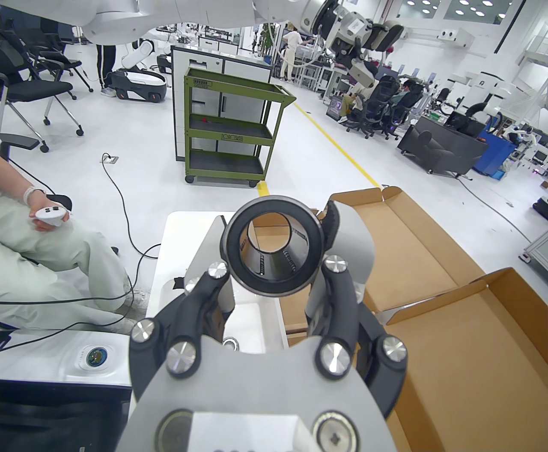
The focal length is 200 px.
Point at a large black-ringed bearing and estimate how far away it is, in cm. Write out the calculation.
Position in the image: (292, 209)
Edge pixels: (247, 288), (300, 202)
Size in the image = √((300 − 247)² + (288 − 202)²) = 101 px
True size ≈ 5.2 cm
Distance from the camera = focal length × true size ÷ size in the image = 200 × 5.2 ÷ 101 = 10.3 cm
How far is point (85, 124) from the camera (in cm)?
201.1
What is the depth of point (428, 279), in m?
0.442
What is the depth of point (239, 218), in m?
0.106
